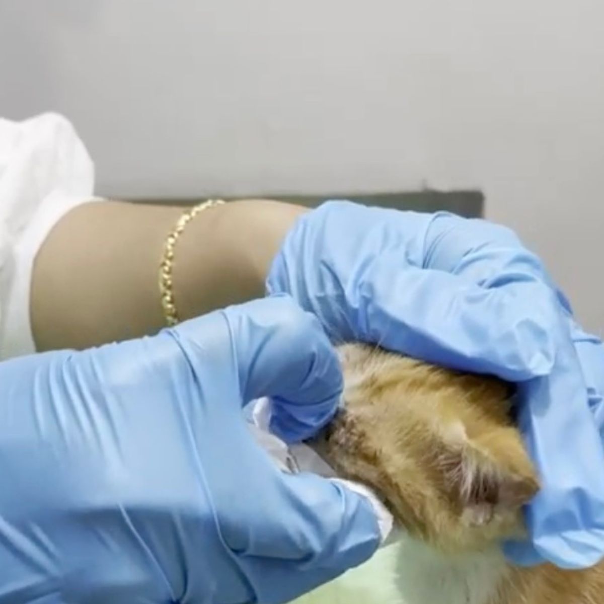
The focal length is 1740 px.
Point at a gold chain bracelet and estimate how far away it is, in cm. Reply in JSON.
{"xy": [170, 259], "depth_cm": 82.9}
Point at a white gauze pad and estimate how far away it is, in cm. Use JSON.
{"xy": [310, 464], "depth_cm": 69.9}
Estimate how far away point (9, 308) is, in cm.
83.5
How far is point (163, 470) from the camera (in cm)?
60.6
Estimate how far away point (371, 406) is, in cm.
70.1
